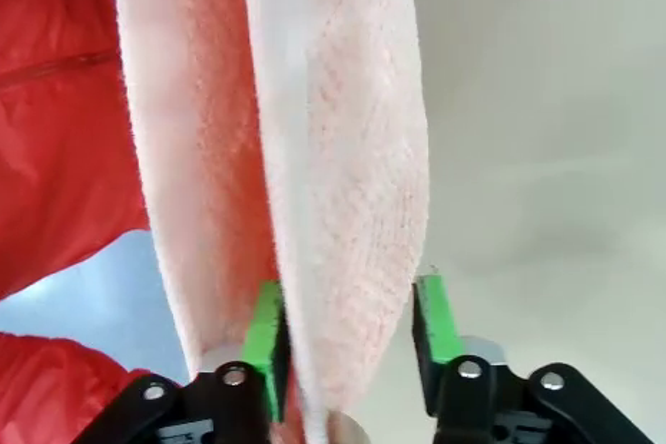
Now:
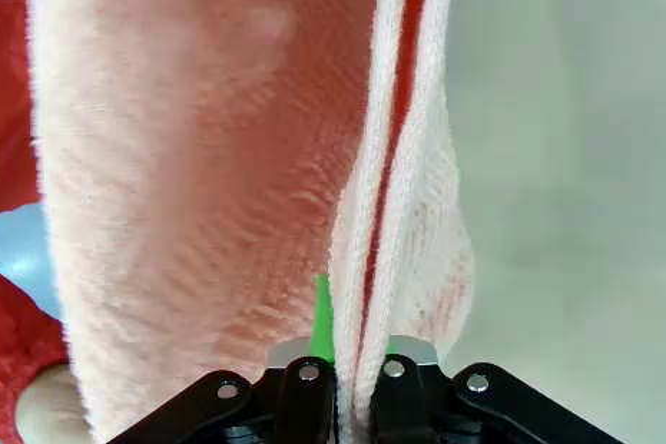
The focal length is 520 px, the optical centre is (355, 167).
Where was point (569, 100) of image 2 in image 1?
[527, 85]
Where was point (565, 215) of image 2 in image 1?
[533, 201]
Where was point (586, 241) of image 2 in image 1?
[558, 225]
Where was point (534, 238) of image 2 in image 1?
[505, 226]
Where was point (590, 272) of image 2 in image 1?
[566, 256]
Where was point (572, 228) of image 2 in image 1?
[542, 213]
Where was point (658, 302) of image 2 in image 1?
[639, 282]
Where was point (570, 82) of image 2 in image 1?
[526, 66]
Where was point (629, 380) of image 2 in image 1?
[617, 361]
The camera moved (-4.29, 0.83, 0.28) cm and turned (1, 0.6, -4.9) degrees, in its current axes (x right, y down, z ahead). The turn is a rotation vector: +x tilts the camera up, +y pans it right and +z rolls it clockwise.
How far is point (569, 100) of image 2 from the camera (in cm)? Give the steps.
Same point in image 1: (527, 85)
Lens distortion: too large to triangulate
Depth ≈ 46.9 cm
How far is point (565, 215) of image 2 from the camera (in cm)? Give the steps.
Same point in image 1: (533, 201)
Lens distortion: too large to triangulate
Depth ≈ 49.1 cm
